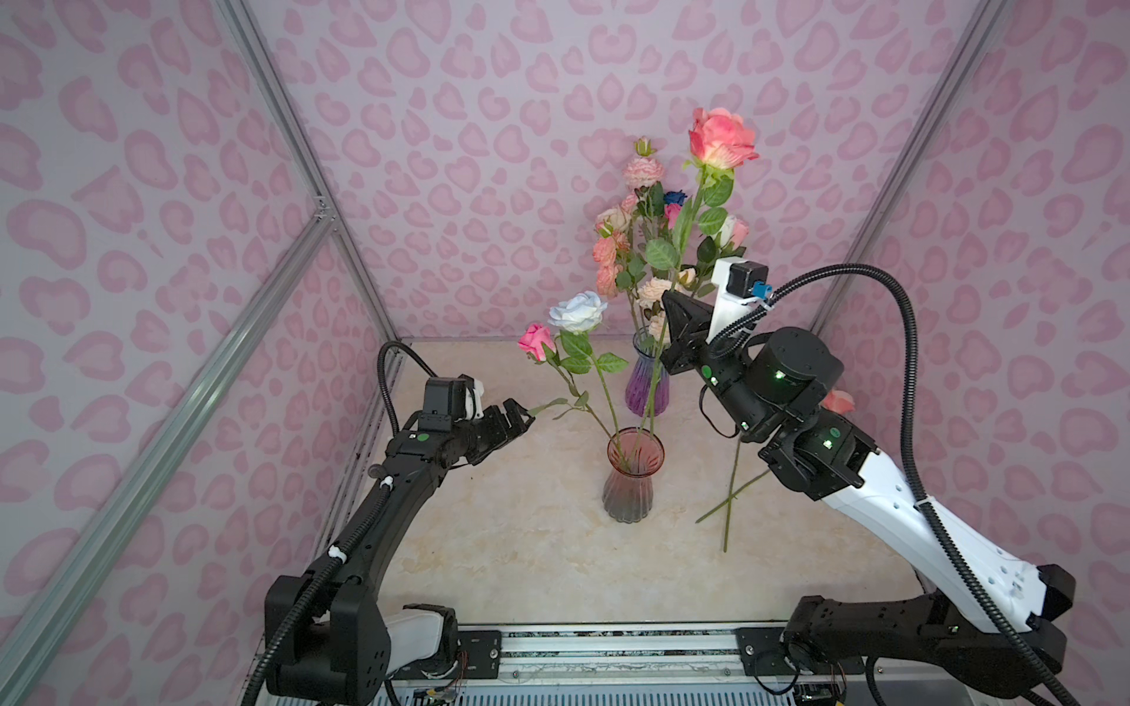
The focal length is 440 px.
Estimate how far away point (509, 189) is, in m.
0.95
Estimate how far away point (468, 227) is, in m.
1.02
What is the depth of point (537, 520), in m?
0.91
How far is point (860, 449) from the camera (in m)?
0.44
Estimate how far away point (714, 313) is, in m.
0.47
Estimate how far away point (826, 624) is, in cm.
61.5
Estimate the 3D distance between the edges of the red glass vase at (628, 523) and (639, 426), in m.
0.22
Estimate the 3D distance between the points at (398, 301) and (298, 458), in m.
0.47
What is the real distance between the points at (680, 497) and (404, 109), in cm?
94.1
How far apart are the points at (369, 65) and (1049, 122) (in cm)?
108.4
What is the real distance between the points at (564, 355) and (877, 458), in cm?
42.3
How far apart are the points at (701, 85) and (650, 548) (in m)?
0.88
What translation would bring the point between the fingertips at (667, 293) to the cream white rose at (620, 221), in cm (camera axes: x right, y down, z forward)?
-3.5, -19.4, 29.0
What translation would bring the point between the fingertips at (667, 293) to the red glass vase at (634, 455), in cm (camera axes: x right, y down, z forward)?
-1.1, 25.3, 25.0
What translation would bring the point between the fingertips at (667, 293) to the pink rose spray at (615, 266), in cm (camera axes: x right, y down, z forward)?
-4.5, -10.2, 27.4
